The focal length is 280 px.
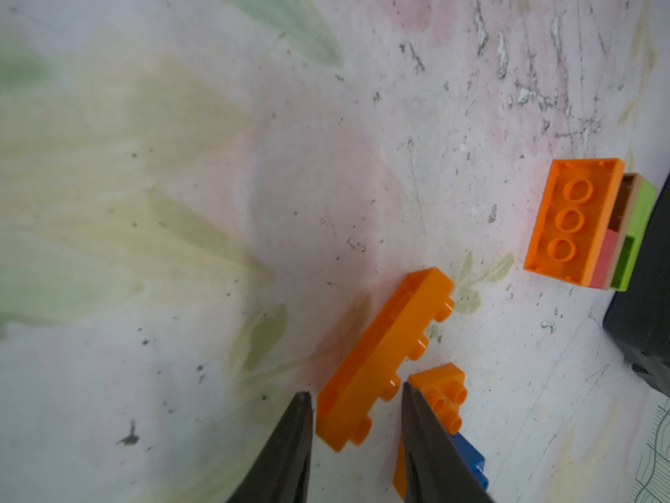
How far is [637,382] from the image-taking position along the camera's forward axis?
0.335 meters

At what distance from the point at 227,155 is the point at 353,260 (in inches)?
2.22

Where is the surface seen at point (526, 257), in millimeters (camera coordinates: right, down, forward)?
(119, 3, 167)

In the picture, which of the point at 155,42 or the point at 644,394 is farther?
the point at 644,394

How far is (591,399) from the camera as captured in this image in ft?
0.890

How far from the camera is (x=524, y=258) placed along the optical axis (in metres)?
0.166

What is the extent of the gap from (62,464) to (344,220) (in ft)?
0.349

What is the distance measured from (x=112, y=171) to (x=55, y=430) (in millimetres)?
68

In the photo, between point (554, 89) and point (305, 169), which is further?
point (554, 89)

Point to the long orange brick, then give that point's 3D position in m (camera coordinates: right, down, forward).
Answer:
(385, 348), at (0.017, 0.030, 0.095)

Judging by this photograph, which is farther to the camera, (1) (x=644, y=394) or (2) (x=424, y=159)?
(1) (x=644, y=394)

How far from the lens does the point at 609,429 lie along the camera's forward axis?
320 millimetres

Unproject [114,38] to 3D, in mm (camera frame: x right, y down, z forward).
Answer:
(-53, -48, 70)

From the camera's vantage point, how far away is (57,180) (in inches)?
2.83

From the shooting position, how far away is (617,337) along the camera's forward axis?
23.3 centimetres

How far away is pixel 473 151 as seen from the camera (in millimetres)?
129

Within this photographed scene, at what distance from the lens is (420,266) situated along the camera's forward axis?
130 millimetres

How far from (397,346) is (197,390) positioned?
68 millimetres
